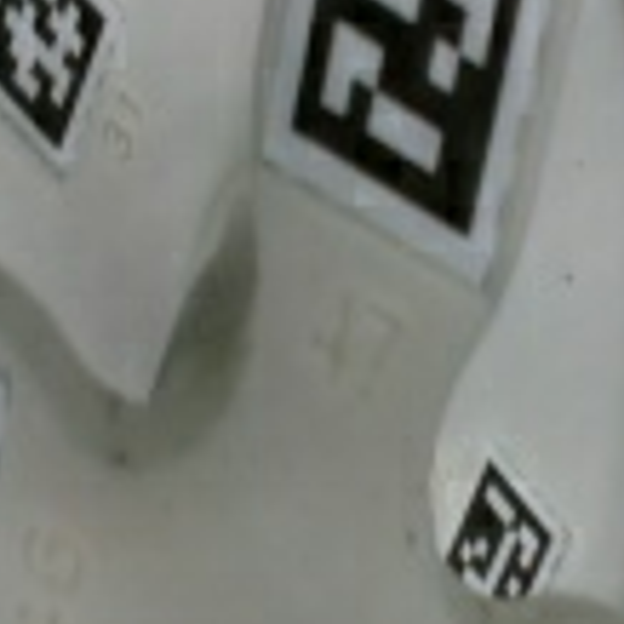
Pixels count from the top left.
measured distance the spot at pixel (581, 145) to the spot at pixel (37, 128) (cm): 12
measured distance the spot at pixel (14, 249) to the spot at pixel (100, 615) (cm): 12
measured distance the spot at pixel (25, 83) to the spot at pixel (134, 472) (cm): 12
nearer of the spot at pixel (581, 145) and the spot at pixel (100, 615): spot at pixel (100, 615)
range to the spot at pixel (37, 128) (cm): 21
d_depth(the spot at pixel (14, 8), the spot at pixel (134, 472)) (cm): 11
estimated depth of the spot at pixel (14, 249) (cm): 21
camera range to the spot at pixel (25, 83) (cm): 21
